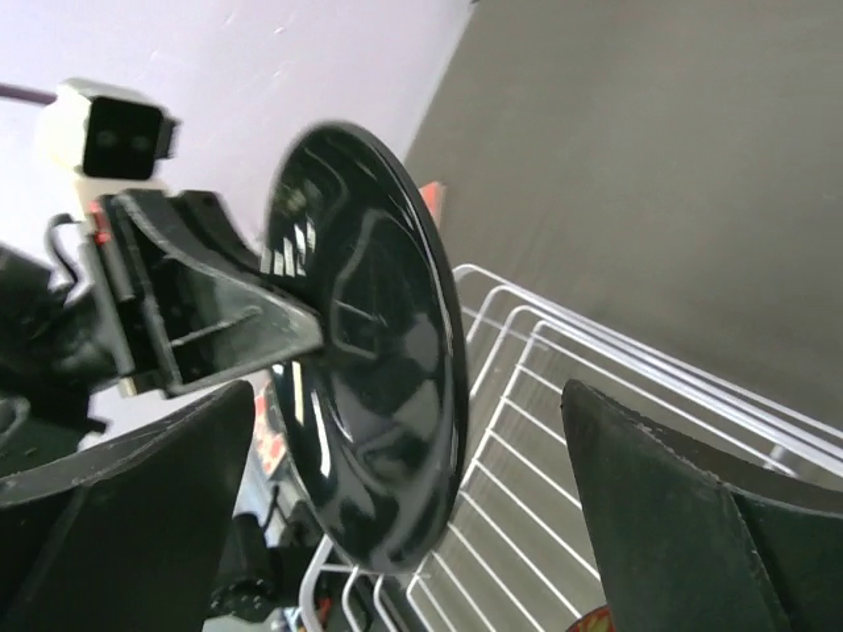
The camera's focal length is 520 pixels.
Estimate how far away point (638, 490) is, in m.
0.100
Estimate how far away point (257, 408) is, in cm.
77.0
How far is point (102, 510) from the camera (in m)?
0.076
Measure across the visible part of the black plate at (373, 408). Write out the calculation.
Real size ~ 14.3 cm
Edges: (348, 124), (386, 571)
Apparent size = sqrt((386 - 348)**2 + (571 - 124)**2) = 449 px
